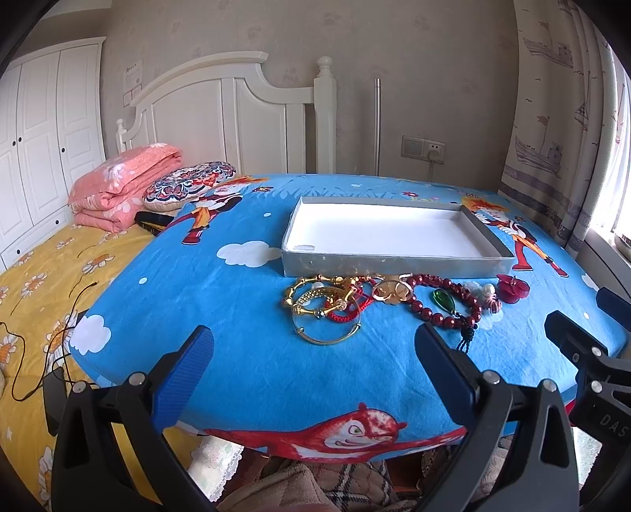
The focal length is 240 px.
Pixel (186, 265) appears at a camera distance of 29.3 centimeters.
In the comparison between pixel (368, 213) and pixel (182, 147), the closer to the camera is pixel (368, 213).
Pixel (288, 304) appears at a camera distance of 21.9 centimeters.
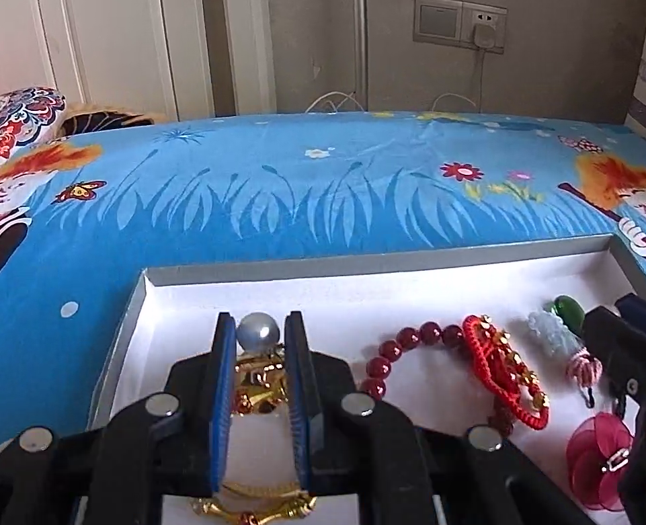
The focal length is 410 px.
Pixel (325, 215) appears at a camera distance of 29.5 centimeters.
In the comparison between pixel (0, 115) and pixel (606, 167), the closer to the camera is pixel (606, 167).
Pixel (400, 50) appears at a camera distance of 68.5 centimeters.
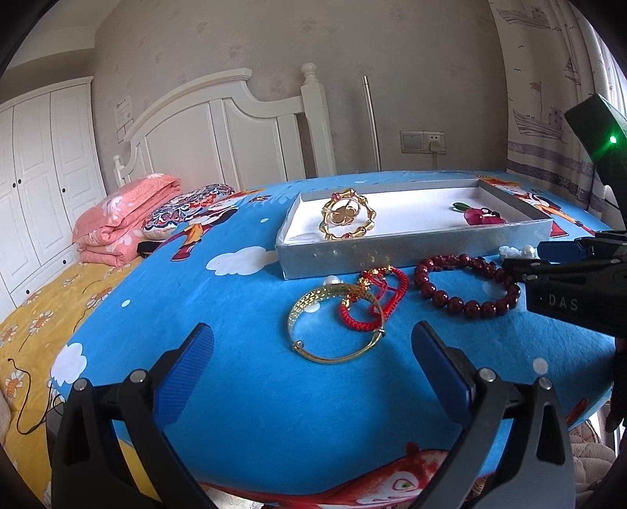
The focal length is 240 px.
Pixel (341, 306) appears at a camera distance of 15.8 centimeters.
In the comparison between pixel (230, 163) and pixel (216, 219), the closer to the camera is pixel (216, 219).
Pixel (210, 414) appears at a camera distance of 10.3 centimeters.
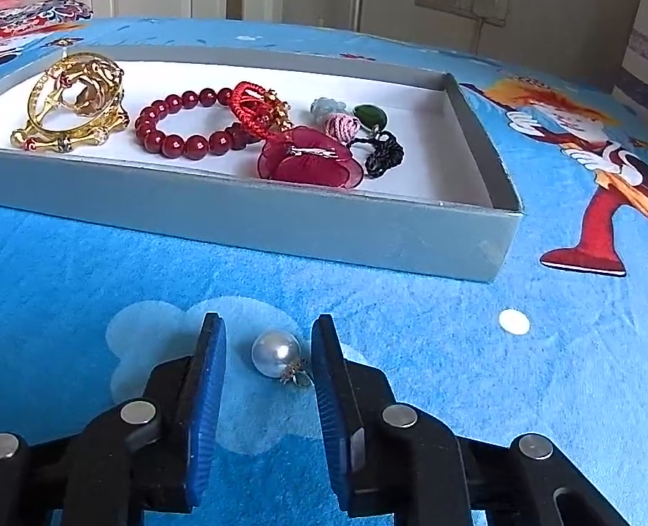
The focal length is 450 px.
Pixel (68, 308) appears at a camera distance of 13.5 centimeters.
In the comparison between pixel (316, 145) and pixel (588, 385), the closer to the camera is pixel (588, 385).
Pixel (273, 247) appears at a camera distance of 16.6 centimeters.
